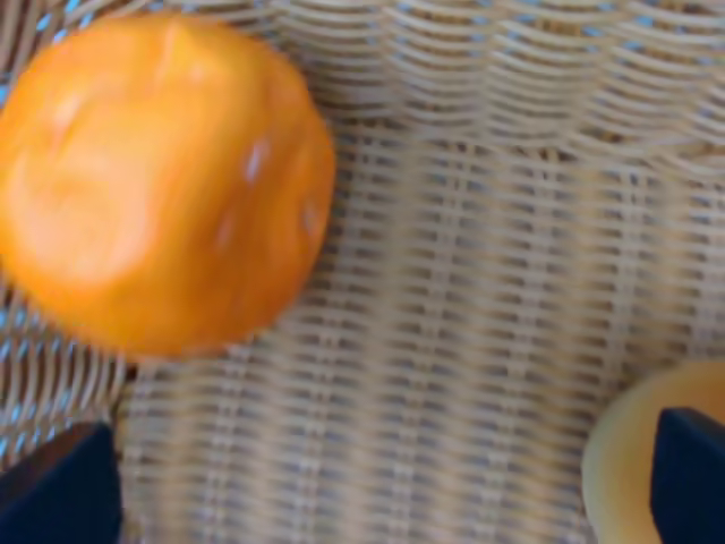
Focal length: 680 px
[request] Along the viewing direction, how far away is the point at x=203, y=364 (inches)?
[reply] 7.7 in
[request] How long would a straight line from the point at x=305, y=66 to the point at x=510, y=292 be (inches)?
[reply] 3.3 in
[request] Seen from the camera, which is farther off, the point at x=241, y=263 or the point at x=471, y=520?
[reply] the point at x=471, y=520
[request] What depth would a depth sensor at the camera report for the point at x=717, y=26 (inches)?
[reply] 5.6 in
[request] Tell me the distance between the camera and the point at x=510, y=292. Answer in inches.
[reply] 7.7 in
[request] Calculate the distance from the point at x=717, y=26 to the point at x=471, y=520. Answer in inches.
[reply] 5.4 in
